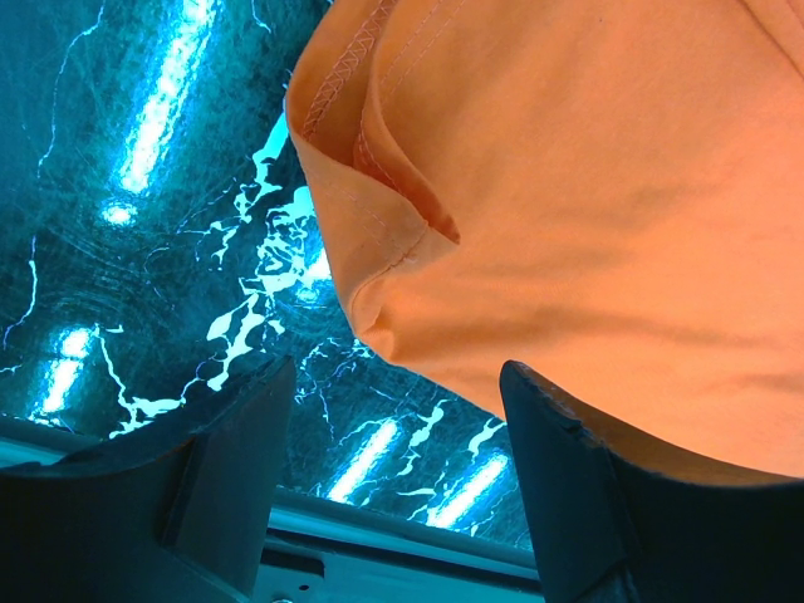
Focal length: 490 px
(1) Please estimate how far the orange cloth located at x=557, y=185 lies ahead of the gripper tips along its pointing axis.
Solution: That'd be 7.5 centimetres.
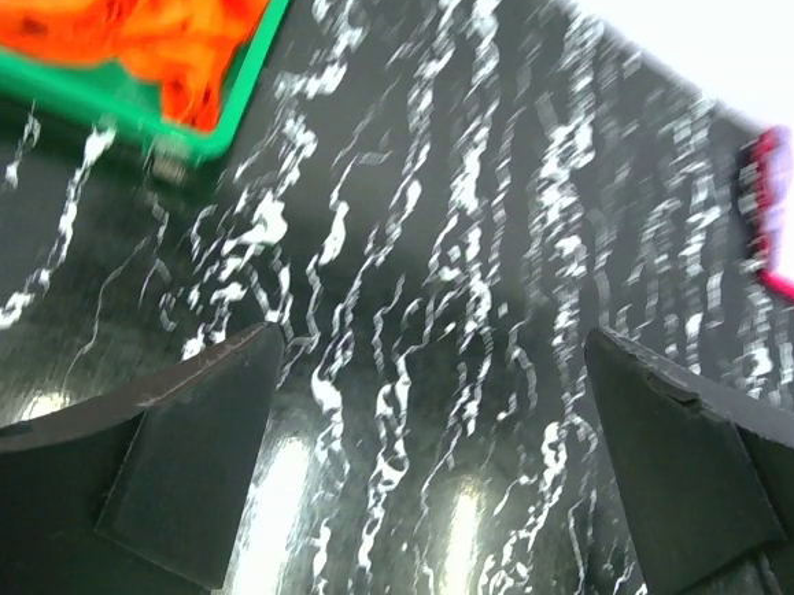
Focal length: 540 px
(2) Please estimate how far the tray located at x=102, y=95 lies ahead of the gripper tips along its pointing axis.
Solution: That'd be 20.9 centimetres.
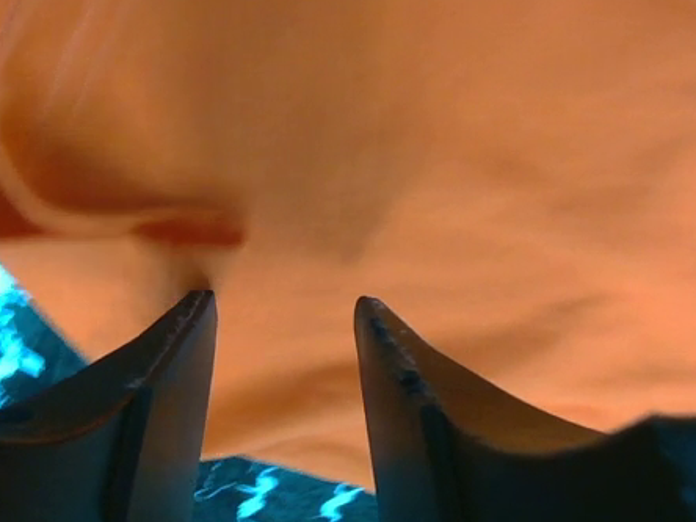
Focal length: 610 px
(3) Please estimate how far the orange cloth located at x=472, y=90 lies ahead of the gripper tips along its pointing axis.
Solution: That'd be 3.2 centimetres.
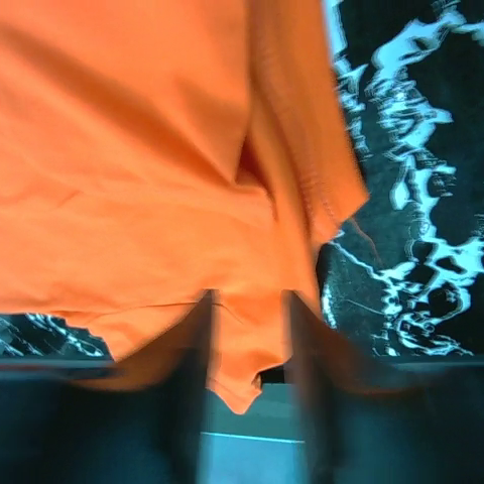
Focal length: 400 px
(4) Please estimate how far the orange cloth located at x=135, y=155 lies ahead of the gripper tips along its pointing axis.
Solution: That'd be 7.1 centimetres.
